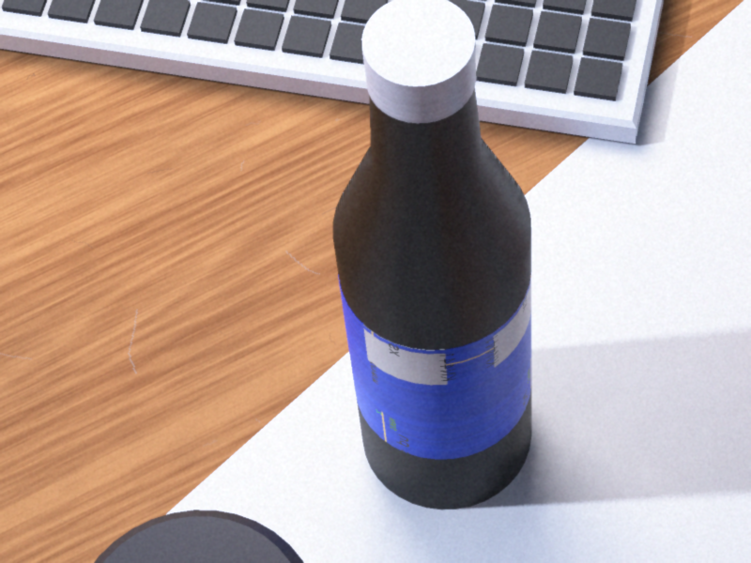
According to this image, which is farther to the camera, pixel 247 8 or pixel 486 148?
pixel 247 8

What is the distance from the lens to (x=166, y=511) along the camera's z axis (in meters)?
0.780

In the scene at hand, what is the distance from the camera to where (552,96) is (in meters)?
0.843

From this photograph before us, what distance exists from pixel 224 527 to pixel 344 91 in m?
0.252

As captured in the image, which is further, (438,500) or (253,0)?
(253,0)

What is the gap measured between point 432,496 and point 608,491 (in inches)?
2.44

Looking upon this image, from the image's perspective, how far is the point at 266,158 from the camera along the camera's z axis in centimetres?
85.4

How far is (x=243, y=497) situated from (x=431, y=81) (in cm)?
24.3

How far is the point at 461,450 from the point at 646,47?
20.1 centimetres

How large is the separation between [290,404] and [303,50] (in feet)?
0.478

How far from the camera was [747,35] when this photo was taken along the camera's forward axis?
0.869m

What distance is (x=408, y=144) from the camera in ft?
1.993

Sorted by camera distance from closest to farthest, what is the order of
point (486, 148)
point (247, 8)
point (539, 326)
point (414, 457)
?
1. point (486, 148)
2. point (414, 457)
3. point (539, 326)
4. point (247, 8)

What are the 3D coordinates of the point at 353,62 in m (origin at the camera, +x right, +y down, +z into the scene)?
(-0.008, -0.084, 0.856)

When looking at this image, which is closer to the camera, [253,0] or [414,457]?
[414,457]

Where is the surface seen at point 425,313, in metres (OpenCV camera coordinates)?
(0.015, 0.010, 0.656)

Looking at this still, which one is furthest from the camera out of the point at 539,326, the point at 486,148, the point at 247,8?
the point at 247,8

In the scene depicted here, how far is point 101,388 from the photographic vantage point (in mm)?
806

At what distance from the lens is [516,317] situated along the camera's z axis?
684mm

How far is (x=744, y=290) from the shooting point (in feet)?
2.660

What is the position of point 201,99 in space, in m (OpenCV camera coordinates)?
(-0.068, -0.071, 0.869)

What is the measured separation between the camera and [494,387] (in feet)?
2.318
